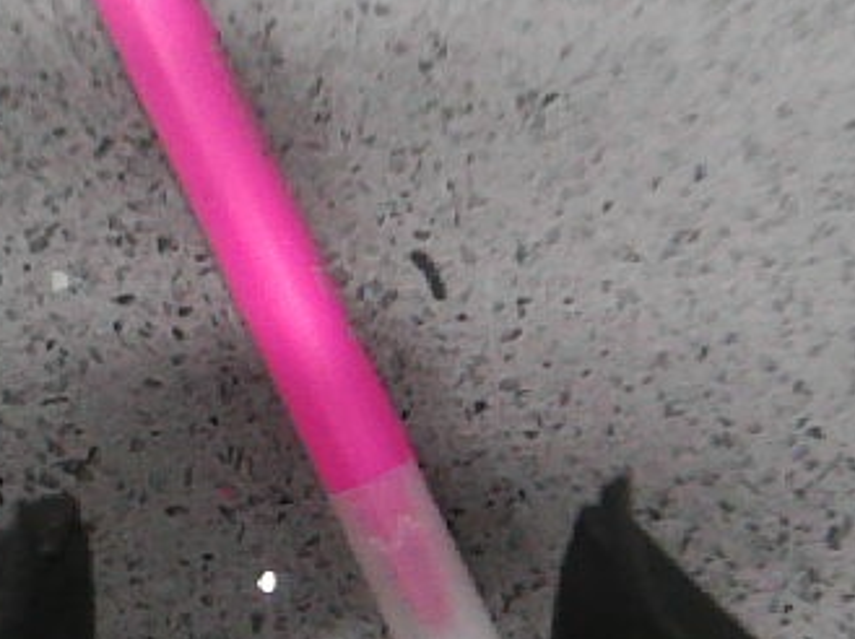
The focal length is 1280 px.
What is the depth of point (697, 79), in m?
0.232
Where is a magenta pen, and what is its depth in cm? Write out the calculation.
Pixel: (159, 22)
Edge pixels: (251, 326), (333, 288)
Size in the image = sqrt((333 - 251)**2 + (326 - 288)**2) = 90 px
Actual size ~ 1.4 cm
Depth = focal length * actual size / size in the image = 1280 * 1.4 / 90 = 19.9 cm
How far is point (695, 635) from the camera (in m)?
0.090
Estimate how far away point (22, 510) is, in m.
0.108
